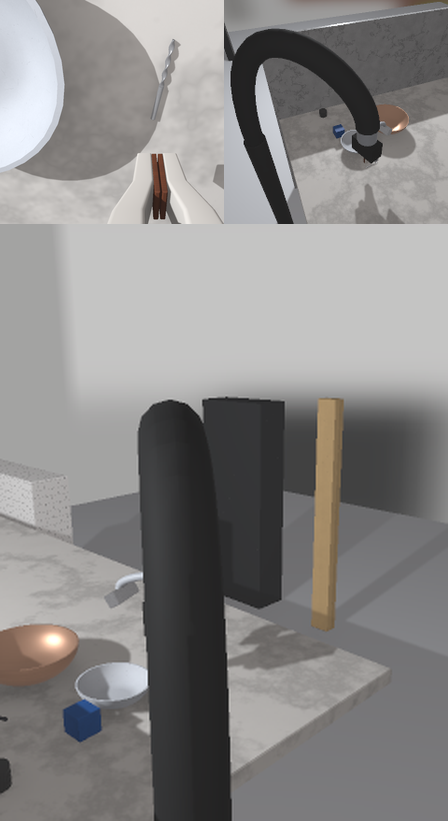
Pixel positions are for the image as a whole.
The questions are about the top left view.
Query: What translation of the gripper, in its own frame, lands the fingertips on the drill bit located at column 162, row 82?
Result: 0.5 cm right, 2.9 cm up, 3.9 cm forward.
